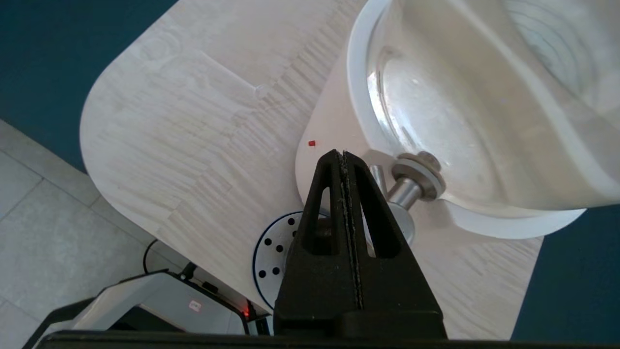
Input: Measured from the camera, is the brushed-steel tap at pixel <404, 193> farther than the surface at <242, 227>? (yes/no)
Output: no
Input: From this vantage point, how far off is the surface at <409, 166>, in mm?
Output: 180 mm
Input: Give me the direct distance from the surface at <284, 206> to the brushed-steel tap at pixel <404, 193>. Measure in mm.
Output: 254 mm
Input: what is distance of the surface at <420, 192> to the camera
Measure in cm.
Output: 17.9 cm
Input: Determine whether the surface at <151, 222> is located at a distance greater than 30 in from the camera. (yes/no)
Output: no
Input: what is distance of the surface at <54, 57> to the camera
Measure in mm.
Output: 681 mm
